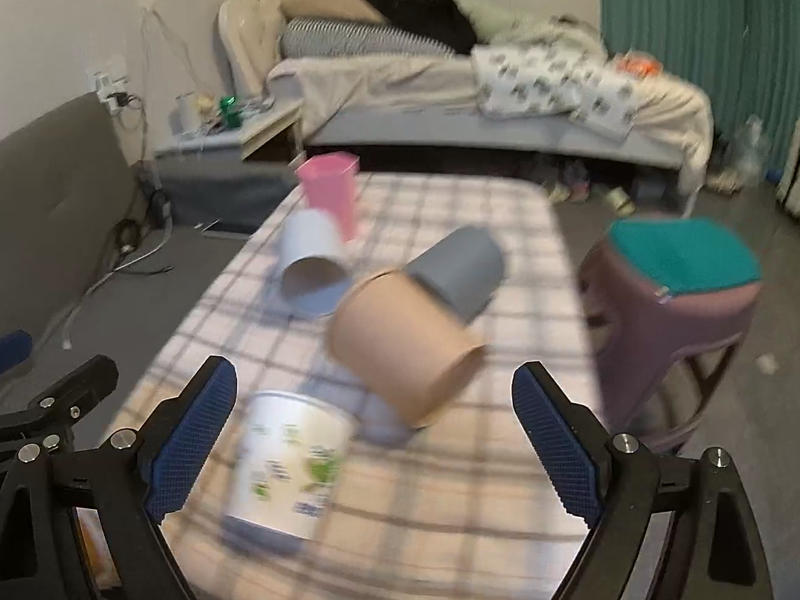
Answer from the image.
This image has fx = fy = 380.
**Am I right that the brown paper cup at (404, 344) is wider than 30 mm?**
yes

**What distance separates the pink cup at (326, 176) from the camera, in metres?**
approx. 0.40 m

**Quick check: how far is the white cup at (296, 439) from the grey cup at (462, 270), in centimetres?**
approx. 18 cm

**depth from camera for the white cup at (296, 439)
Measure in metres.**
approx. 0.19 m

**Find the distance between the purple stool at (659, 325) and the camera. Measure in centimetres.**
approx. 40 cm

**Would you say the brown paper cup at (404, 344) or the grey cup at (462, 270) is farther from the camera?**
the grey cup

